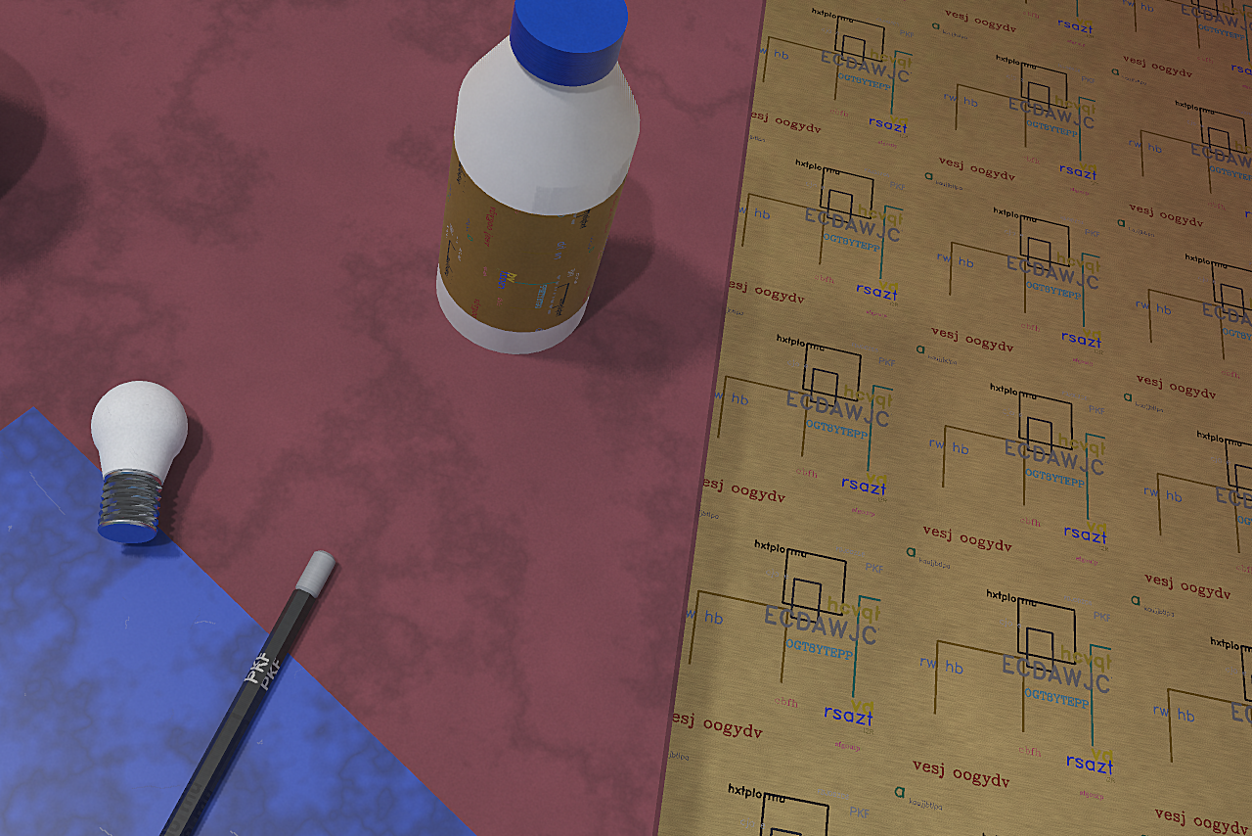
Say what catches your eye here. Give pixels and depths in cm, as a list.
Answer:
- bottle (536, 174): 37.8 cm

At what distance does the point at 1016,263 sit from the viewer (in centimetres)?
150.0

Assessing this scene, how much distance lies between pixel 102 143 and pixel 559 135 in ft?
0.632

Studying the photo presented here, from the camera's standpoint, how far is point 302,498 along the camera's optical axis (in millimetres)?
426

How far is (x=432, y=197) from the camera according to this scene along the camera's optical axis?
19.18 inches

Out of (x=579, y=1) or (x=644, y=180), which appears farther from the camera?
(x=644, y=180)

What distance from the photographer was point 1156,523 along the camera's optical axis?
1381mm

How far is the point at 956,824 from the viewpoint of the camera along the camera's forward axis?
119.8cm

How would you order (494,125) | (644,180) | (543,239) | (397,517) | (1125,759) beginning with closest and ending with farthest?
(494,125) → (543,239) → (397,517) → (644,180) → (1125,759)

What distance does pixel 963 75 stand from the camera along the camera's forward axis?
161.6cm

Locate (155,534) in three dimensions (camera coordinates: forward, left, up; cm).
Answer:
(39.8, 13.8, -3.4)

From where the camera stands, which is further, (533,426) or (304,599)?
(533,426)

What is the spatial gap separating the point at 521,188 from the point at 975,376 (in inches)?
43.75

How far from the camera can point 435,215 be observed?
19.05 inches

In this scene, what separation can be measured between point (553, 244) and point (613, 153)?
0.121ft

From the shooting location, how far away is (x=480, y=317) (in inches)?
17.63

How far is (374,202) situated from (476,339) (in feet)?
0.218

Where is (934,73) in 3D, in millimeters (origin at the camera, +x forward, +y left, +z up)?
(1608, -366, 407)
